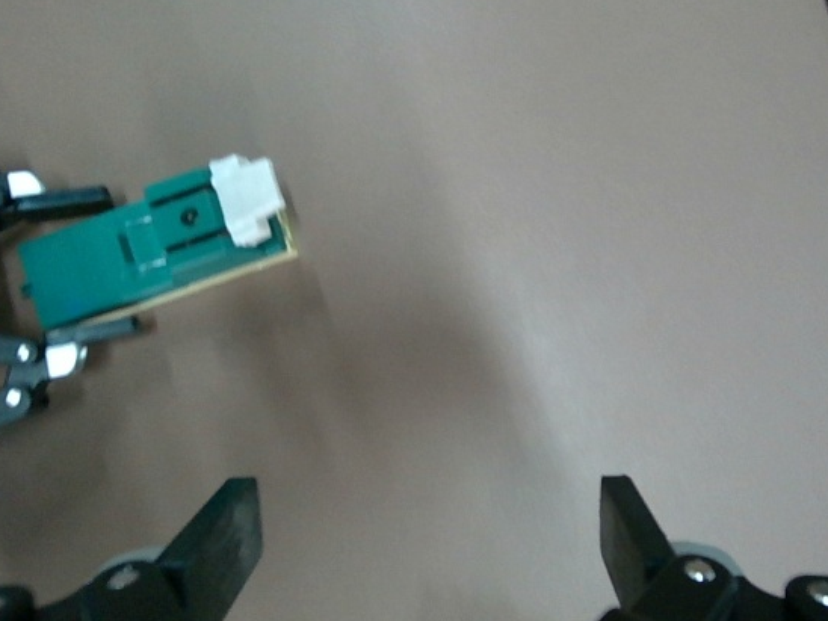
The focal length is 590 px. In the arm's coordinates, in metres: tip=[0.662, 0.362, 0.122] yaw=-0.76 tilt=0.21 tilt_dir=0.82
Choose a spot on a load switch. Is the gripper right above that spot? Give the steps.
Load switch: pixel (130, 250)
Spot straight below the gripper: (443, 430)
Offset right in the image ≈ -0.144 m
Offset up in the image ≈ 0.089 m
Image right, in the arm's axes = (cos(yaw), sin(yaw)) = (cos(-0.76), sin(-0.76)) = (0.725, -0.689)
Image up, in the arm's axes = (-sin(yaw), cos(yaw)) = (0.689, 0.725)
Move = offset right × image right + offset up × image up = -0.144 × (0.725, -0.689) + 0.089 × (0.689, 0.725) = (-0.043, 0.164) m
Goal = tip + move = (0.662, 0.362) + (-0.043, 0.164) = (0.619, 0.526) m
Length of the move = √((-0.043)² + 0.164²) = 0.170 m
Lined up (within 0.02 m)? 0.170 ≥ 0.02, so no
